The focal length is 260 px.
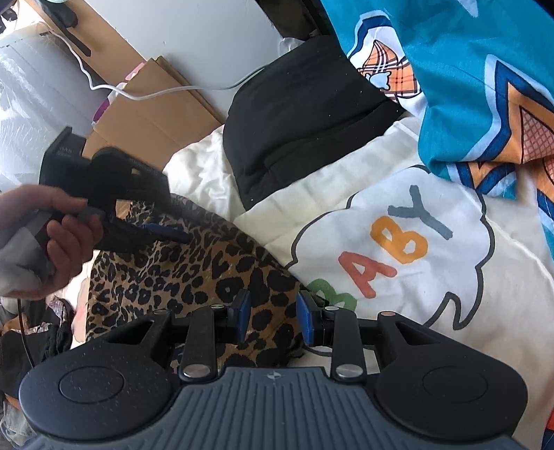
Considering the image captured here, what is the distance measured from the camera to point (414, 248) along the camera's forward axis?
168mm

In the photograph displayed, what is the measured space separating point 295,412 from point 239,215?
25.7 centimetres

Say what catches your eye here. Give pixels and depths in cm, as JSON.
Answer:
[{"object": "folded black garment", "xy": [295, 116], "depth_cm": 27.0}]

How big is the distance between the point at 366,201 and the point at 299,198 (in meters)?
0.076

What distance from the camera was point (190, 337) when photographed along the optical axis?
0.230 ft

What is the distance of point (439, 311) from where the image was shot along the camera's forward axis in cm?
12.9

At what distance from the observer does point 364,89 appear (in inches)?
9.40

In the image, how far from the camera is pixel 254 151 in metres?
0.280

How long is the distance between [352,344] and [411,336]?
0.87 inches

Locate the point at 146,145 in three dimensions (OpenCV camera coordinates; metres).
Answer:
(-0.294, -0.182, 0.514)

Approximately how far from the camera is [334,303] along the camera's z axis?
17.8cm

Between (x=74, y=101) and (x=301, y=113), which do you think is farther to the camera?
(x=74, y=101)

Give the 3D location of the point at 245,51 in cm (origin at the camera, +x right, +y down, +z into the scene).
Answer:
(-5.9, -33.6, 41.8)

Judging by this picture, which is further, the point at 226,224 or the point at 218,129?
the point at 218,129

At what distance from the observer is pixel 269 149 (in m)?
0.269

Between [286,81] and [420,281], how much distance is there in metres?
0.322

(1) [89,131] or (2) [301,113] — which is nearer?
(2) [301,113]

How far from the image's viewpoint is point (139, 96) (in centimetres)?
41.1
